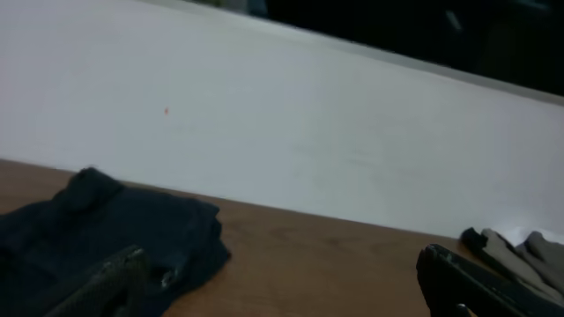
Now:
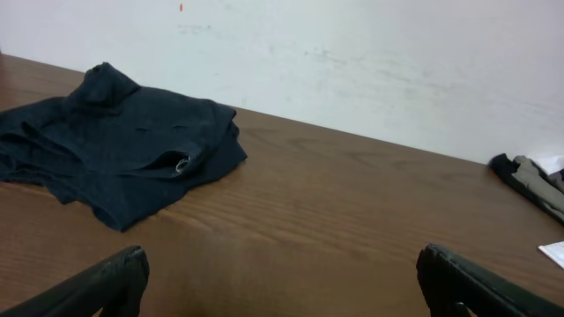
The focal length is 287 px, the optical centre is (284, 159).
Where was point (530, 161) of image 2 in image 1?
[496, 234]
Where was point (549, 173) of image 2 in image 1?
[515, 245]
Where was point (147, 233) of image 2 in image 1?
out of view
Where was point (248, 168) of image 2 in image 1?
[233, 267]
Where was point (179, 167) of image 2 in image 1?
[165, 281]
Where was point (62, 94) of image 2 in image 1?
[44, 198]
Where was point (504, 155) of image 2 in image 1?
[472, 229]
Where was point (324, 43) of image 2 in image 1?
[299, 138]
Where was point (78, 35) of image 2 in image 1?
[64, 137]
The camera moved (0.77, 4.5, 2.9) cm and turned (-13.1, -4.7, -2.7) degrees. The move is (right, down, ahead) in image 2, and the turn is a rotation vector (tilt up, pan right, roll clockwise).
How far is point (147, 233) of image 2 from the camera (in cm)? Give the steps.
Match in image 1: out of view, so can't triangulate
Depth by eye ≈ 29.3 cm
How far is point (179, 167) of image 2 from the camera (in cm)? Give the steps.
Match in image 1: (165, 281)
Lens distortion: small
Corrected for the turn = (165, 281) rotated by (13.1, 4.7, 2.7) degrees = (195, 202)
Disparity in y = 202 − 167 = 35 px
Pixels from centre = 202 − 159 = 43 px
Depth = (focal length × move down − pixels from centre × move ahead) ÷ disparity = (287 × 4.5 − 43 × 2.9) ÷ 35 = (1291.5 − 124.7) ÷ 35 = 1166.8 ÷ 35 = 33.3 cm
